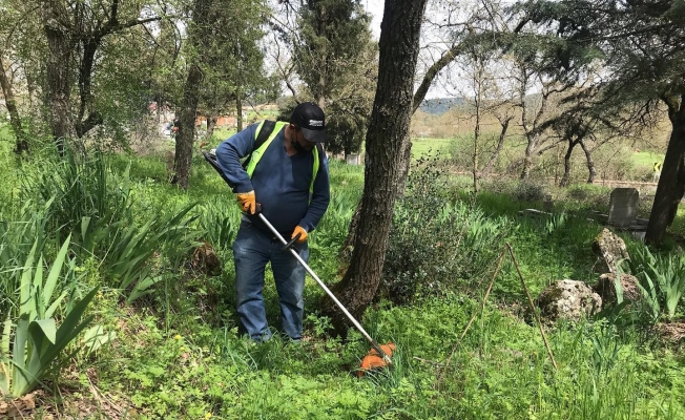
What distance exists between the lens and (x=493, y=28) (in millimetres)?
6230

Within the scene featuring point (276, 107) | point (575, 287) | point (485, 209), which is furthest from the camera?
point (276, 107)

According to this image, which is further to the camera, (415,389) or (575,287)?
(575,287)

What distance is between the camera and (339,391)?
236 cm

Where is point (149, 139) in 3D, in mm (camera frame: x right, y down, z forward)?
(-7643, -2812, 16922)

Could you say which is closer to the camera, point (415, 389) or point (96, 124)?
point (415, 389)

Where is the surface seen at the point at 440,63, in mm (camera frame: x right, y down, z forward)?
(1653, -2467, 7184)

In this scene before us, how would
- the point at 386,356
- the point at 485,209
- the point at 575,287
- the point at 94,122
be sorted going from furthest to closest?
the point at 485,209 > the point at 94,122 > the point at 575,287 > the point at 386,356

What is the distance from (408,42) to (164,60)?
5.85m

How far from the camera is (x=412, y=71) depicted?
292 centimetres

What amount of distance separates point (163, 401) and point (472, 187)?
12.8 meters

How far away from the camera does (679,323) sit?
12.6ft

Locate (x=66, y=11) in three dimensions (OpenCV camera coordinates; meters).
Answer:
(-3.81, -2.75, 5.90)

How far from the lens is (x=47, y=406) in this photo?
5.77 ft

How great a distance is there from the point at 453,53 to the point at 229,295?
5632 millimetres

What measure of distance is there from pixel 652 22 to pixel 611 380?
685 centimetres

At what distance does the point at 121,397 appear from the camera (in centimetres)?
200

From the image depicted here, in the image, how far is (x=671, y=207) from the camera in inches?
321

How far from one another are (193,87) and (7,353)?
23.7 feet

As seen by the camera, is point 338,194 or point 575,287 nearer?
point 575,287

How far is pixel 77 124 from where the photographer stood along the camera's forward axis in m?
6.87

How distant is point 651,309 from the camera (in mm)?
3783

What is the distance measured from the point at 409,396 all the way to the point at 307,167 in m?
1.73
